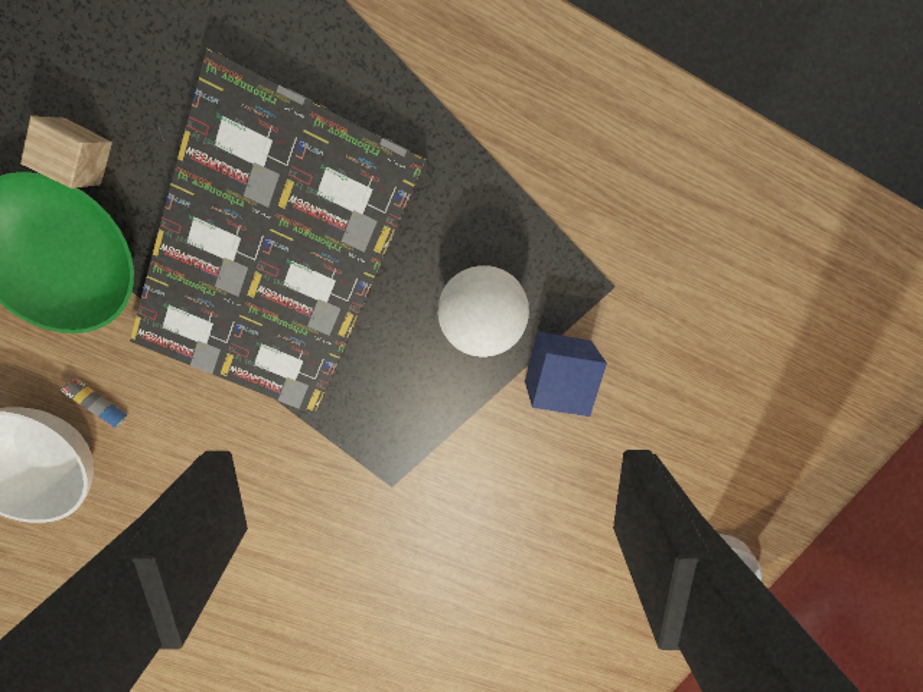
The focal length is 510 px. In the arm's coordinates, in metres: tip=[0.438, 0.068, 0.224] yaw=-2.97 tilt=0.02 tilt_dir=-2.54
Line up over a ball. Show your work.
Ball: at (483, 310)
Going straight down, the gripper lands at: (446, 258)
Offset right in the picture ≈ 0.026 m
Offset up in the picture ≈ -0.022 m
Picture right, in the arm's axes = (cos(yaw), sin(yaw)) = (cos(-2.97), sin(-2.97)) = (-0.985, -0.171)
Picture up, in the arm's axes = (-sin(yaw), cos(yaw)) = (0.171, -0.985)
Move = offset right × picture right + offset up × picture up = 0.026 × (-0.985, -0.171) + (-0.022) × (0.171, -0.985) = (-0.029, 0.017) m
Target = tip + move = (0.438, 0.068) + (-0.029, 0.017) = (0.409, 0.085) m
Distance to move = √((-0.029)² + 0.017²) = 0.034 m
Already lined up (within 0.02 m)? 0.034 ≥ 0.02, so no
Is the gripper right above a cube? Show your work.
Cube: at (65, 152)
Going straight down, the gripper lands at: (446, 258)
Offset right in the picture ≈ -0.245 m
Offset up in the picture ≈ 0.079 m
Picture right, in the arm's axes = (cos(yaw), sin(yaw)) = (cos(-2.97), sin(-2.97)) = (-0.985, -0.171)
Picture up, in the arm's axes = (-sin(yaw), cos(yaw)) = (0.171, -0.985)
Move = offset right × picture right + offset up × picture up = -0.245 × (-0.985, -0.171) + 0.079 × (0.171, -0.985) = (0.255, -0.036) m
Target = tip + move = (0.438, 0.068) + (0.255, -0.036) = (0.693, 0.032) m
Distance to move = √(0.255² + (-0.036)²) = 0.258 m
Lined up (within 0.02 m)? 0.258 ≥ 0.02, so no
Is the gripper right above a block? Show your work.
Block: at (564, 374)
Going straight down, the gripper lands at: (446, 258)
Offset right in the picture ≈ 0.088 m
Offset up in the picture ≈ -0.078 m
Picture right, in the arm's axes = (cos(yaw), sin(yaw)) = (cos(-2.97), sin(-2.97)) = (-0.985, -0.171)
Picture up, in the arm's axes = (-sin(yaw), cos(yaw)) = (0.171, -0.985)
Move = offset right × picture right + offset up × picture up = 0.088 × (-0.985, -0.171) + (-0.078) × (0.171, -0.985) = (-0.100, 0.062) m
Target = tip + move = (0.438, 0.068) + (-0.100, 0.062) = (0.338, 0.130) m
Distance to move = √((-0.100)² + 0.062²) = 0.118 m
Lined up (within 0.02 m)? 0.118 ≥ 0.02, so no
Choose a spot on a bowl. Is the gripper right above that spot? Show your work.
Bowl: at (59, 255)
Going straight down, the gripper lands at: (446, 258)
Offset right in the picture ≈ -0.291 m
Offset up in the picture ≈ 0.006 m
Picture right, in the arm's axes = (cos(yaw), sin(yaw)) = (cos(-2.97), sin(-2.97)) = (-0.985, -0.171)
Picture up, in the arm's axes = (-sin(yaw), cos(yaw)) = (0.171, -0.985)
Move = offset right × picture right + offset up × picture up = -0.291 × (-0.985, -0.171) + 0.006 × (0.171, -0.985) = (0.288, 0.044) m
Target = tip + move = (0.438, 0.068) + (0.288, 0.044) = (0.726, 0.112) m
Distance to move = √(0.288² + 0.044²) = 0.291 m
Lined up (within 0.02 m)? 0.291 ≥ 0.02, so no
